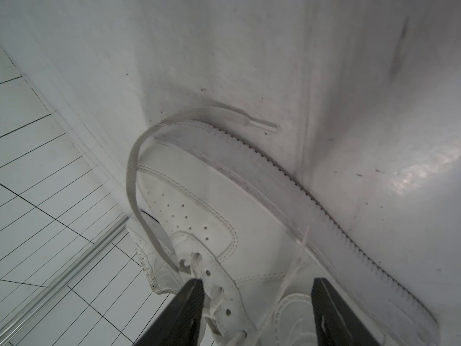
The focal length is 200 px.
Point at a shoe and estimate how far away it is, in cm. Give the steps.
Pixel: (234, 215)
Edge pixels: (212, 332), (321, 207)
Size in the image = sqrt((321 - 212)^2 + (332 - 207)^2) = 166 px
Physical size ≈ 10.7 cm
Depth = focal length * physical size / size in the image = 200 * 10.7 / 166 = 12.9 cm
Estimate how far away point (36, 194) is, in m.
0.453
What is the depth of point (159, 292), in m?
0.441
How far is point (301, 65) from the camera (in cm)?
8.4
